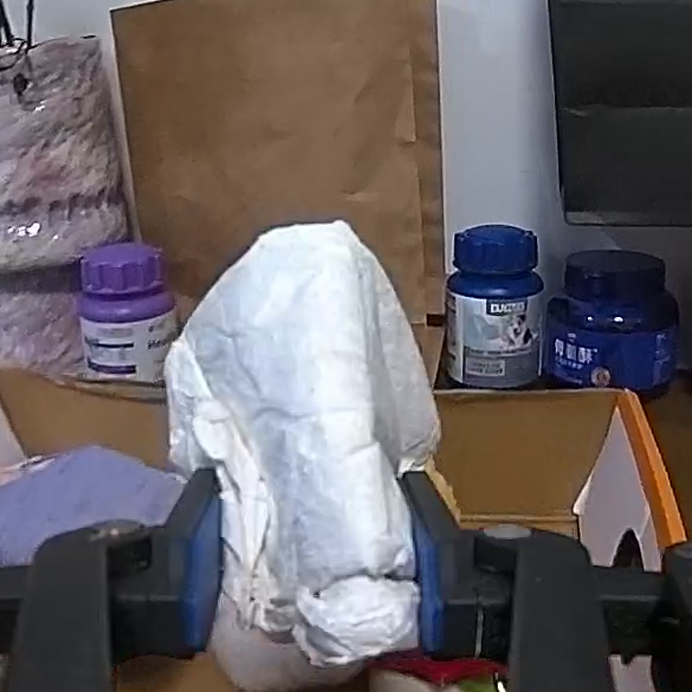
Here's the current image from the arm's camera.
Input: If the picture loses rows of pixels from its top, does the white tissue near (298, 388) outlast the vase near (28, 169)?
Output: yes
Input: Once the photo is flipped left to right, which side of the frame holds the vase near (28, 169), left or right?
Output: right
Input: Making a collage where they overlap and the real depth order is kept, which of the white tissue near (298, 388) or the vase near (28, 169) goes behind?
Output: the vase
Input: Suppose a gust pushed the vase near (28, 169) rightward in the camera's view. Would that bring it nearer to the white tissue near (298, 388) side to side?
Output: yes
Input: If the white tissue near (298, 388) were put where the vase near (28, 169) is and the vase near (28, 169) where the white tissue near (298, 388) is, would the vase near (28, 169) be moving toward the camera?
Output: yes
